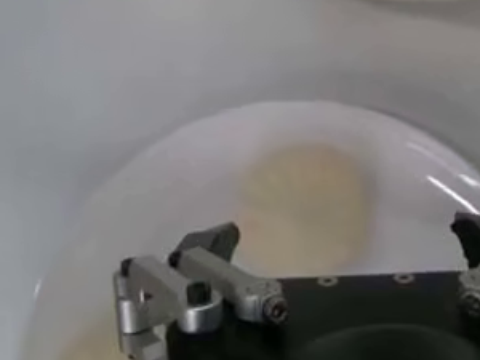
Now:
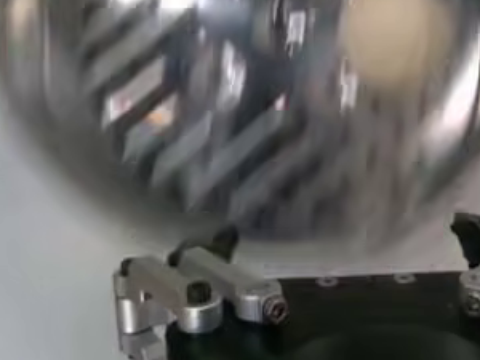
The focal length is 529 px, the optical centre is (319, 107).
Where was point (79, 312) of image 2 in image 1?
[164, 60]
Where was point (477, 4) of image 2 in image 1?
out of view
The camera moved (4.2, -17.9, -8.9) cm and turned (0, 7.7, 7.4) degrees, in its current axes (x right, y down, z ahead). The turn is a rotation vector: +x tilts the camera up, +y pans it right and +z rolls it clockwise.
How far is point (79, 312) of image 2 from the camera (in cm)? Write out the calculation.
Same point in image 1: (164, 60)
Lens distortion: small
With the camera's turn undone = (164, 60) rotated by (0, -7.7, -7.4) degrees = (78, 84)
Shift in y = 84 - 312 = -228 px
Pixels from centre = 84 - 107 = -23 px
Depth = (focal length * move down - pixels from centre * move ahead) / shift = (529 * (-17.9) - (-23) * (-8.9)) / (-228) = (-9469.1 - 204.7) / (-228) = -9673.8 / (-228) = 42.4 cm
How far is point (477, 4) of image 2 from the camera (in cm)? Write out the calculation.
Same point in image 1: out of view, so can't triangulate
Depth by eye ≈ 32.0 cm
